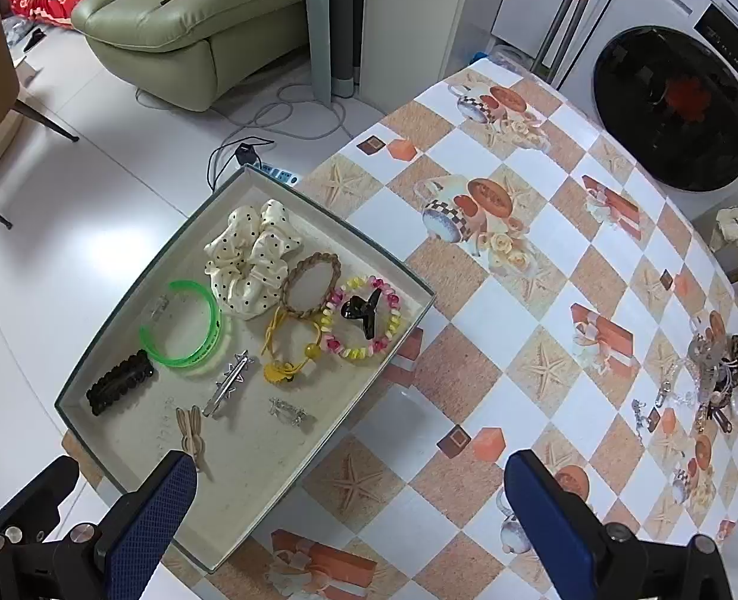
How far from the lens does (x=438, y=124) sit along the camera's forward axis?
385mm

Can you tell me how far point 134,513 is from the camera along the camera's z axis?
6.4 cm

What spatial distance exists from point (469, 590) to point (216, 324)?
329 millimetres

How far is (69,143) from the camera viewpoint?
1.040 meters

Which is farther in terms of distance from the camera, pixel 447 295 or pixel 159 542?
pixel 447 295

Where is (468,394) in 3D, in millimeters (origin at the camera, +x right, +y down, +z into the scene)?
(86, 80, 299)

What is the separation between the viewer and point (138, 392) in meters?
0.271

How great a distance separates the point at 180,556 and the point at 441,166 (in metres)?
0.459

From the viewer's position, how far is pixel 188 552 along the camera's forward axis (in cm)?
21.0

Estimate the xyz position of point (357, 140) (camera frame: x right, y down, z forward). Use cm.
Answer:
(-1.0, -17.2, 36.9)

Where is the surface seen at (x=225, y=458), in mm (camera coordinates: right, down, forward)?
(-118, 128, 263)

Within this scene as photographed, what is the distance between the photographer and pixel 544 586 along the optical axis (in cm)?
24.5

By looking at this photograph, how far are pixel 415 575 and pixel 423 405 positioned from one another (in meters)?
0.154

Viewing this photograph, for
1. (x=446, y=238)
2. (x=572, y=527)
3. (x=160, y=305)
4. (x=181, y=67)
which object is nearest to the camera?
(x=572, y=527)

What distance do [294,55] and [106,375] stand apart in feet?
4.477

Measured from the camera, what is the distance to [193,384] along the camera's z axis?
0.278 meters

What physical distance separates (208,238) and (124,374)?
0.149 metres

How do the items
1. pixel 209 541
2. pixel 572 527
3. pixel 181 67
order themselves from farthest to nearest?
pixel 181 67 > pixel 209 541 > pixel 572 527

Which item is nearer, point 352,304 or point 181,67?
point 352,304

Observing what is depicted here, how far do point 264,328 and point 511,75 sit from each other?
0.477 meters

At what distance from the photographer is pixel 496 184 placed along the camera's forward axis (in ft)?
1.202

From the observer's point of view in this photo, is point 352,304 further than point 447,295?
No

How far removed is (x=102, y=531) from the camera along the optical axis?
0.055 metres
